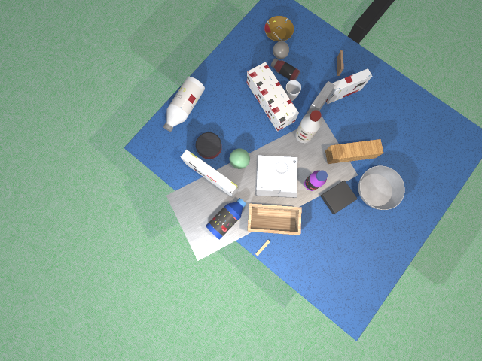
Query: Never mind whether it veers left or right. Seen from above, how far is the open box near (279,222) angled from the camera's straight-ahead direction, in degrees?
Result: 85°
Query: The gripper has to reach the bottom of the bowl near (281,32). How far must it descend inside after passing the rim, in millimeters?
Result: 23mm
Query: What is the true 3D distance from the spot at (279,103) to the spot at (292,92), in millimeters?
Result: 116mm
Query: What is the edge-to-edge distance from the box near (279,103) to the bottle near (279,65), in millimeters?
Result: 31mm
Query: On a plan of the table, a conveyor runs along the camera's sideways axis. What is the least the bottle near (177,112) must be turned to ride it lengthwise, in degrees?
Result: 61°
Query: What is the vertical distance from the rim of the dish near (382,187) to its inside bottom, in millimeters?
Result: 48mm
